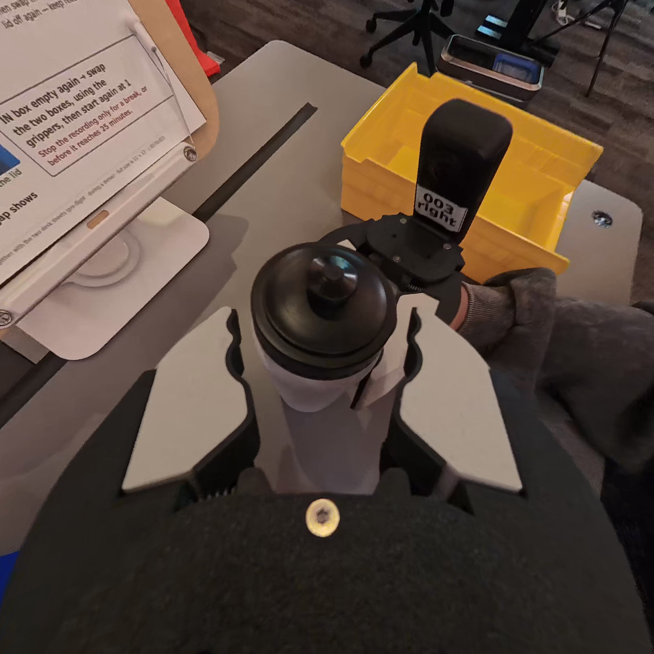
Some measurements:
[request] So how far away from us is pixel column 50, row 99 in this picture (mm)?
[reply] It's about 188 mm away.
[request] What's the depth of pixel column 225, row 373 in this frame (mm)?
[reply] Approximately 86 mm.
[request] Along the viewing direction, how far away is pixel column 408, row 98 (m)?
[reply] It's roughly 0.413 m from the lens.
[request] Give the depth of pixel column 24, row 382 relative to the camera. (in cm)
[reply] Approximately 28.9 cm.
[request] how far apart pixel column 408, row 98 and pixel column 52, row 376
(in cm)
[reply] Approximately 58.8 cm.
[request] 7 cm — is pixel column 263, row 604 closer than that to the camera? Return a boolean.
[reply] true
